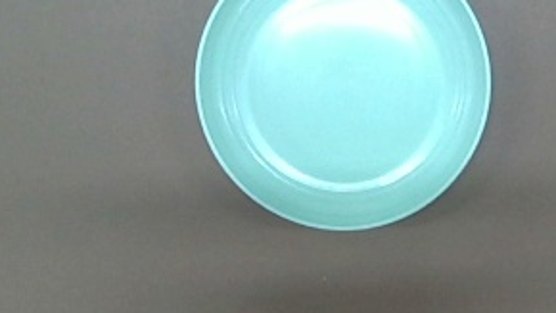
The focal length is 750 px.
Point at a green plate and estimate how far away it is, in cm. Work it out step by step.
Location: (344, 64)
Endpoints: (196, 82), (489, 82)
Apparent span = 489 − 196 = 293 px
Actual span ≈ 19.7 cm
Depth = focal length × actual span ÷ apparent span = 750 × 19.7 ÷ 293 = 50.4 cm
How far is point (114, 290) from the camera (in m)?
0.54
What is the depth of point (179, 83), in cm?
51.9
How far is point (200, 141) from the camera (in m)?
0.53
